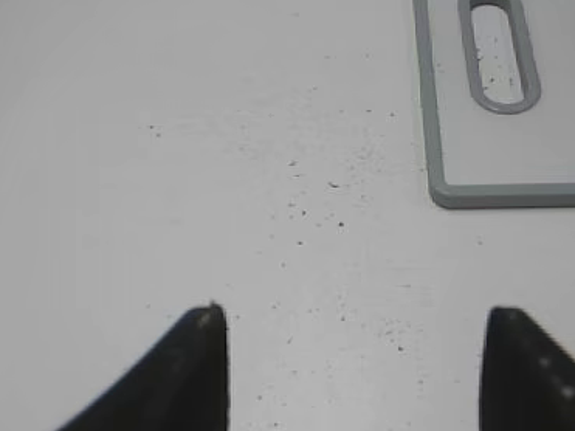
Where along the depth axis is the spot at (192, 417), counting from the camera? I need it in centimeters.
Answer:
That's 10.1 centimeters.
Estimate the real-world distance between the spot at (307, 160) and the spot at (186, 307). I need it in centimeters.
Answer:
About 10.5 centimeters apart.
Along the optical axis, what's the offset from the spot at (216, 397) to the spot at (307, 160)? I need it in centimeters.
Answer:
It's 30.5 centimeters farther away.
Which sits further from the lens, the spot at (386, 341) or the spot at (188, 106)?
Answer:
I think the spot at (188, 106).
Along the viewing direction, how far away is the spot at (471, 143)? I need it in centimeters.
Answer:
It's roughly 41.0 centimeters from the lens.
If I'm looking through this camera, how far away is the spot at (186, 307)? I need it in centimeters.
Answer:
Somewhere near 37.5 centimeters.
